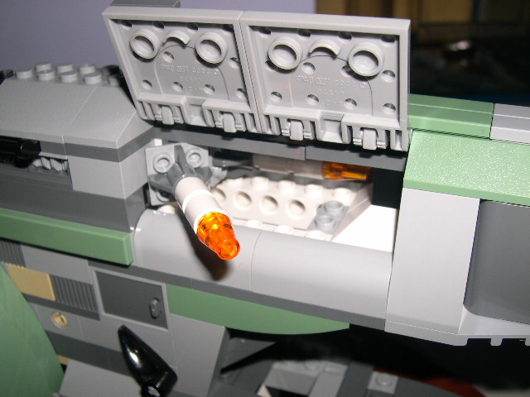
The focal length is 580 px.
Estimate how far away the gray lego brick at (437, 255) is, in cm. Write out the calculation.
Edge pixels: (445, 194), (423, 338)
Real size ≈ 3.1 cm
Apparent size = √((445 − 423)² + (338 − 194)²) = 146 px
Depth = focal length × real size ÷ apparent size = 580 × 3.1 ÷ 146 = 12.3 cm
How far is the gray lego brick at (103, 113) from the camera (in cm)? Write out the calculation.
Edge pixels: (67, 127), (152, 127)
Real size ≈ 2.1 cm
Apparent size = 152 − 67 = 85 px
Depth = focal length × real size ÷ apparent size = 580 × 2.1 ÷ 85 = 14.3 cm
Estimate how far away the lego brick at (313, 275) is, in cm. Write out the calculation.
Edge pixels: (251, 264), (388, 285)
Real size ≈ 3.2 cm
Apparent size = √((388 − 251)² + (285 − 264)²) = 139 px
Depth = focal length × real size ÷ apparent size = 580 × 3.2 ÷ 139 = 13.4 cm
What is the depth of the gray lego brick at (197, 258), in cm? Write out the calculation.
Edge pixels: (133, 235), (251, 261)
Real size ≈ 3.1 cm
Apparent size = √((251 − 133)² + (261 − 235)²) = 121 px
Depth = focal length × real size ÷ apparent size = 580 × 3.1 ÷ 121 = 14.9 cm
